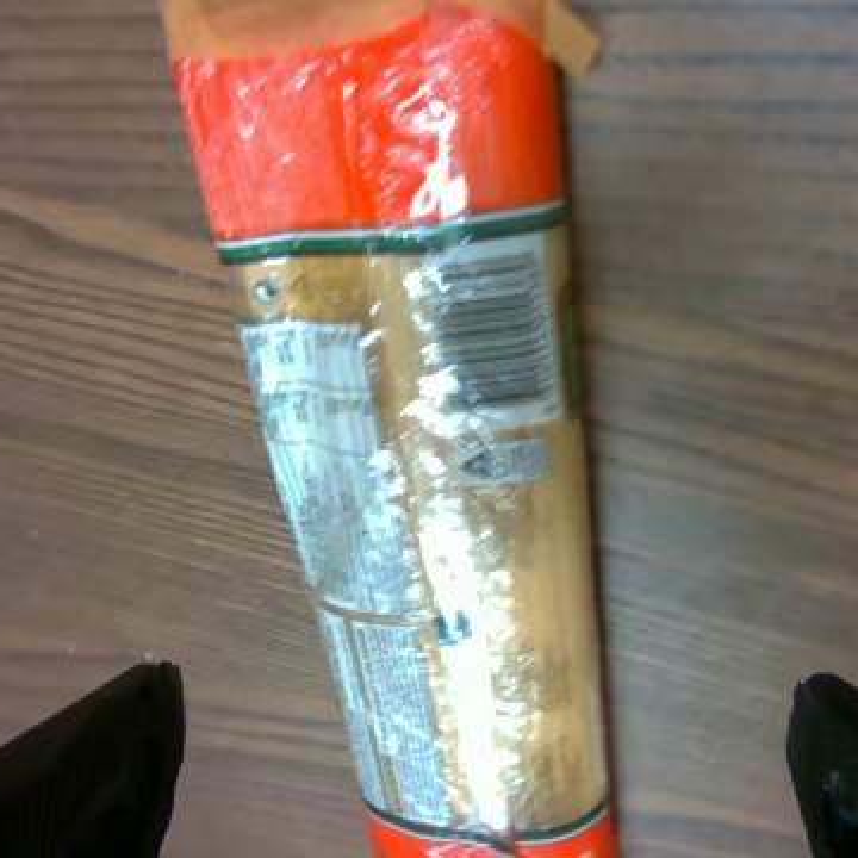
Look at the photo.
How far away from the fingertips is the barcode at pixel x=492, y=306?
9.5 cm

